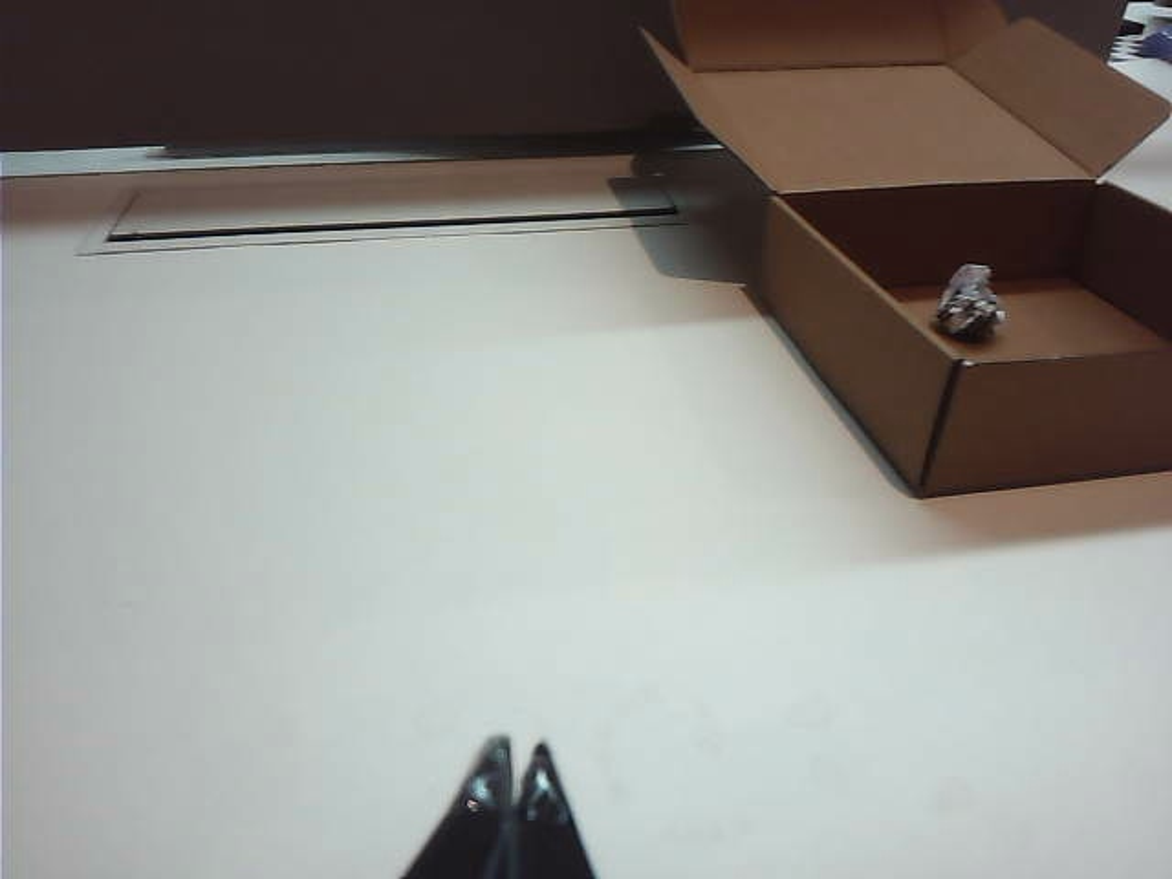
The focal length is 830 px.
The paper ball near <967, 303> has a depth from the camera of 44.0 centimetres.
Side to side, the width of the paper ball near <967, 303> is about 3.3 centimetres.
